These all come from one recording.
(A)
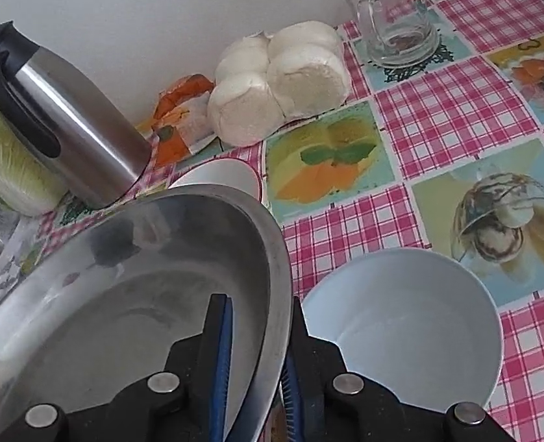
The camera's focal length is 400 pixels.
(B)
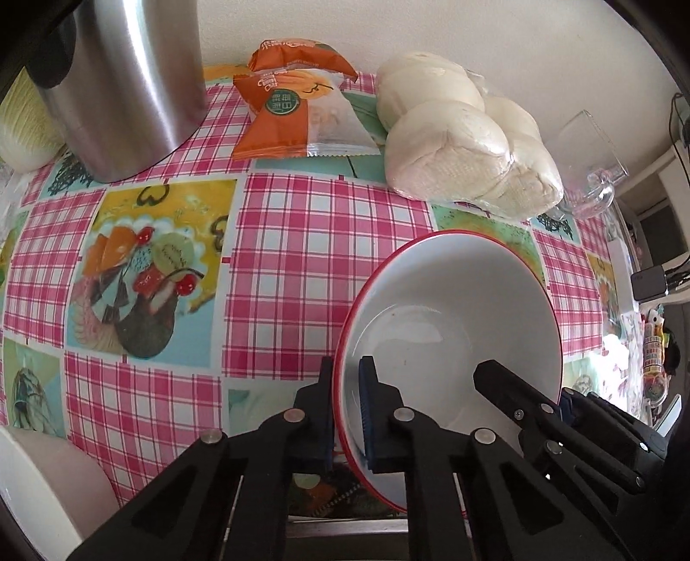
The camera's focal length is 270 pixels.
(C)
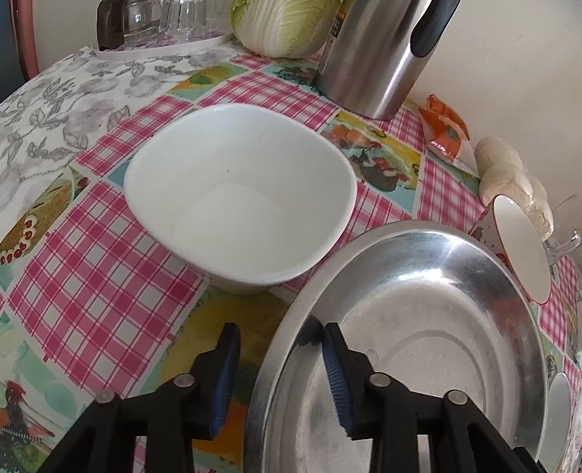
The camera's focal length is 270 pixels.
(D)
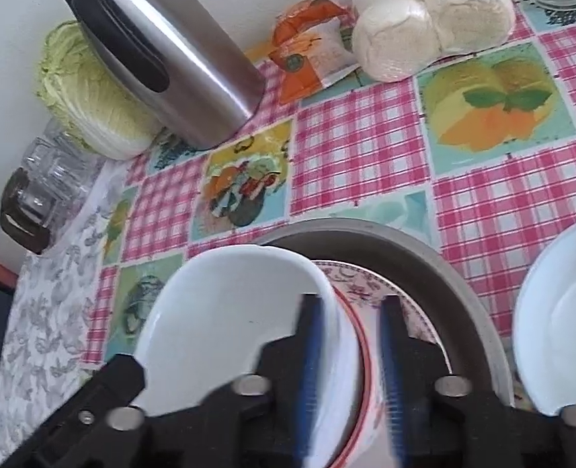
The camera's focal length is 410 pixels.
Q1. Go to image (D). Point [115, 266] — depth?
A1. About 0.481 m from the camera.

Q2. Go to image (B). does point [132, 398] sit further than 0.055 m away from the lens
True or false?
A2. true

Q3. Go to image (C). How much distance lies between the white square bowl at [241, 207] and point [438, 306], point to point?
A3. Straight line: 0.153 m.

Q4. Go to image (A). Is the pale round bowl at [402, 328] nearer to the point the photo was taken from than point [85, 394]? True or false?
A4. false

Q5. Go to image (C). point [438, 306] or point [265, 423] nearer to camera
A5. I'd say point [265, 423].

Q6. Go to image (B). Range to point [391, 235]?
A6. Maybe 0.157 m.

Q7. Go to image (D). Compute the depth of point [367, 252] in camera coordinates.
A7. 0.232 m or so.

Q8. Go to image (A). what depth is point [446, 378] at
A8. The depth is 0.181 m.

